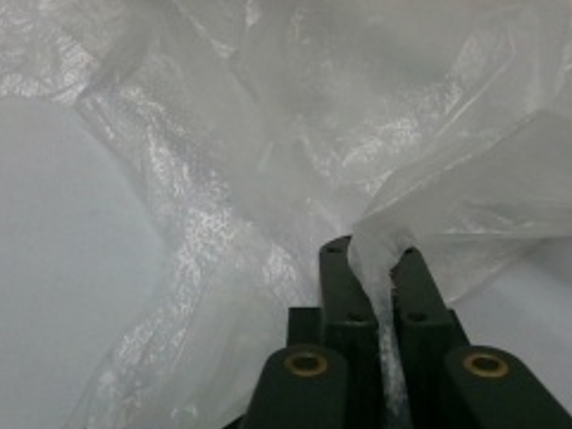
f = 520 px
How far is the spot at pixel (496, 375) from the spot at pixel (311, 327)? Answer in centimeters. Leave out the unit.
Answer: 3.0
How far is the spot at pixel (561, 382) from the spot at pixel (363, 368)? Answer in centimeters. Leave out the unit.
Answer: 8.2
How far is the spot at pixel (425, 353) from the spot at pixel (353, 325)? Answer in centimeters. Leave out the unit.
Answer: 1.1
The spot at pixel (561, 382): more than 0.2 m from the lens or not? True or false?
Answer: False
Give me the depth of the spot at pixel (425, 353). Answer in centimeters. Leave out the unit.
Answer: 7.4
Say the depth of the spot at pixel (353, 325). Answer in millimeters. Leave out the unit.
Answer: 76
